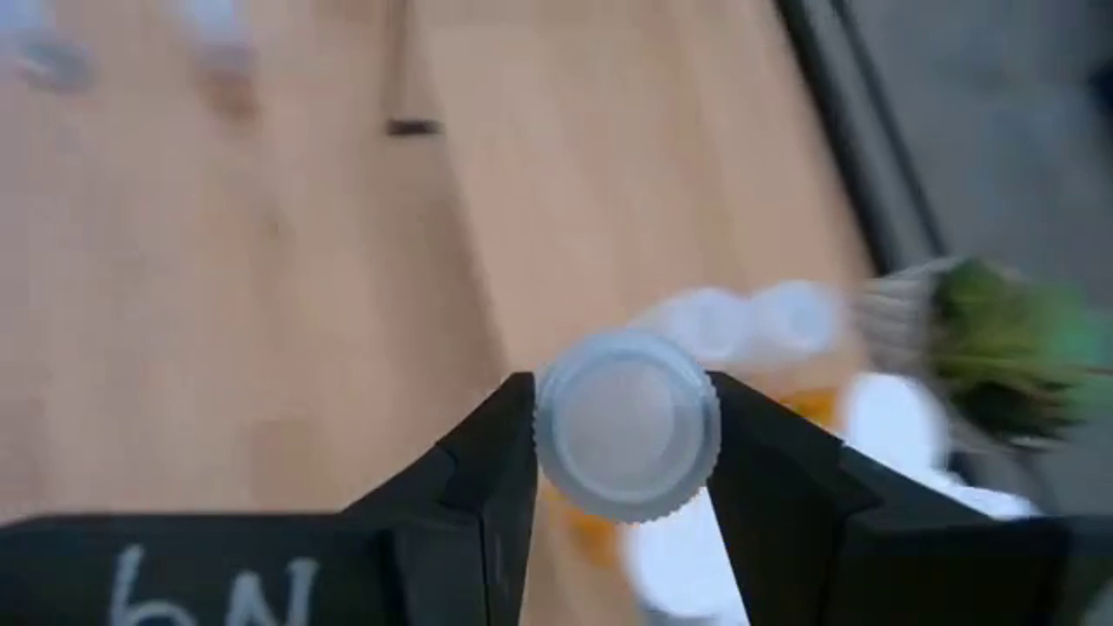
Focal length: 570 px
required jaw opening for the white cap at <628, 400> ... 30 mm
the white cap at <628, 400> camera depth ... 97 mm
